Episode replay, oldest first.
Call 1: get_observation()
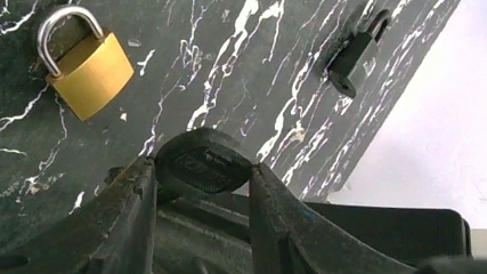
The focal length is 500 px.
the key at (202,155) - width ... 28 mm
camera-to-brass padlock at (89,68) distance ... 224 mm
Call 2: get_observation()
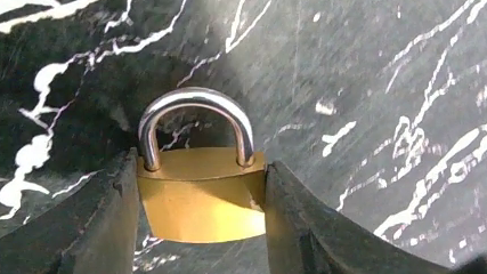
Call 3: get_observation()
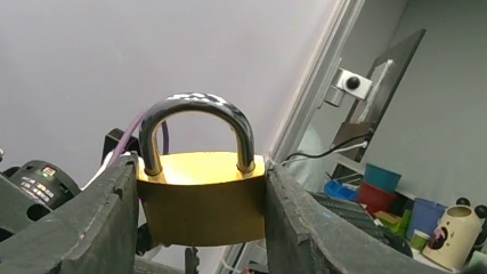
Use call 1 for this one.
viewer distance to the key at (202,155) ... 141 mm
